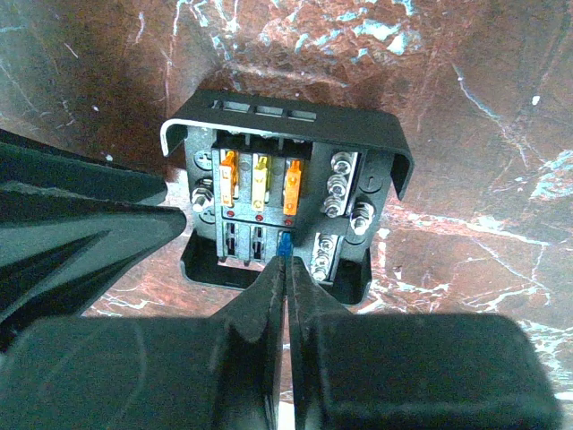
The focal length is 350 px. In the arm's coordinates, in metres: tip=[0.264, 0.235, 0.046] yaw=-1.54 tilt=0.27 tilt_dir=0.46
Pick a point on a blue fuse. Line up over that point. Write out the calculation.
Blue fuse: pixel (284, 238)
Going straight down, the gripper lands at: (278, 244)
Gap right in the picture ≈ 0.002 m
Gap up in the picture ≈ 0.005 m
Picture right, in the arm's axes = (cos(yaw), sin(yaw)) = (cos(-1.54), sin(-1.54)) = (0.031, -1.000)
Picture up, in the arm's axes = (-sin(yaw), cos(yaw)) = (1.000, 0.031)
Move = gap right × picture right + gap up × picture up = 0.002 × (0.031, -1.000) + 0.005 × (1.000, 0.031) = (0.005, -0.002) m
Goal = tip + move = (0.264, 0.235) + (0.005, -0.002) = (0.269, 0.233) m
Length of the move = √(0.005² + (-0.002)²) = 0.005 m
Lined up before moving (within 0.02 m)? 0.005 < 0.02, so yes
